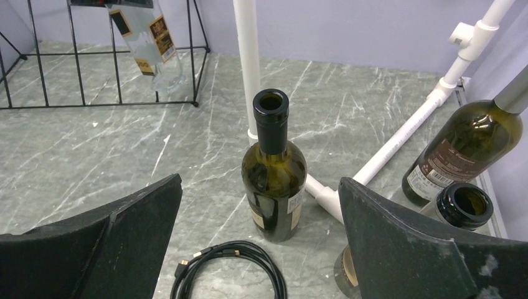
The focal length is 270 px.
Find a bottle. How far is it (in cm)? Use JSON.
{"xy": [274, 163], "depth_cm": 27.0}
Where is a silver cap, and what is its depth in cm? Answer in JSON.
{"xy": [510, 99], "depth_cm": 28.1}
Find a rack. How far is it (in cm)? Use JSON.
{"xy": [22, 56], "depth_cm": 72.3}
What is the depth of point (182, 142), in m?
0.557
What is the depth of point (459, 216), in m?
0.164
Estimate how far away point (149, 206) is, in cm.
11.0
